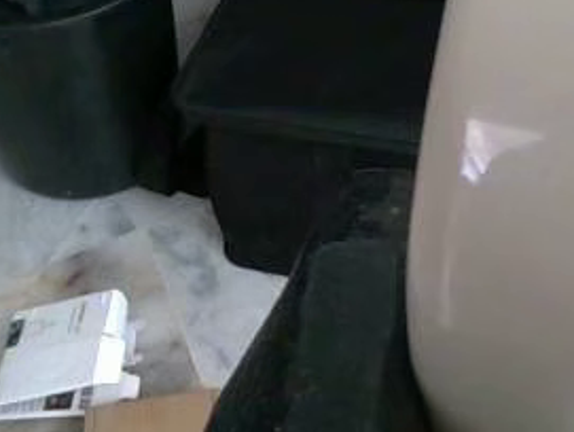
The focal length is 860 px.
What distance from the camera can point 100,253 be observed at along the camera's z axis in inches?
39.49

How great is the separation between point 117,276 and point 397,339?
94.4cm

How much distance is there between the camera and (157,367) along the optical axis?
0.904m

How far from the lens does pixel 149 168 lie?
1.034 meters

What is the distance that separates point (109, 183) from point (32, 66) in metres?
0.193

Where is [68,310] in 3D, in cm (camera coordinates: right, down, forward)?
(-21.3, 9.4, 90.0)

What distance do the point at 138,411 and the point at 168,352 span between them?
9.6 centimetres

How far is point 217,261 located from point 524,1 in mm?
924

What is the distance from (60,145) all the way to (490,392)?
957 mm

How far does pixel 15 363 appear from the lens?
0.883 meters

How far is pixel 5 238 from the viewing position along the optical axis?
3.367 feet

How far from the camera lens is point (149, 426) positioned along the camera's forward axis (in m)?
0.820

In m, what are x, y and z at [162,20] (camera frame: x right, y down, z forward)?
(-0.126, -0.205, 0.929)

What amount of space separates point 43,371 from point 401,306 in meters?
0.847

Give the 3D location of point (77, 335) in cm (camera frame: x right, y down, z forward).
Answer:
(-19.9, 11.6, 87.4)

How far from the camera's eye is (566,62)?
2.61 inches

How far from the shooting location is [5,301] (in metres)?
0.972

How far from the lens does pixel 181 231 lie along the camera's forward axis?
101.4 centimetres
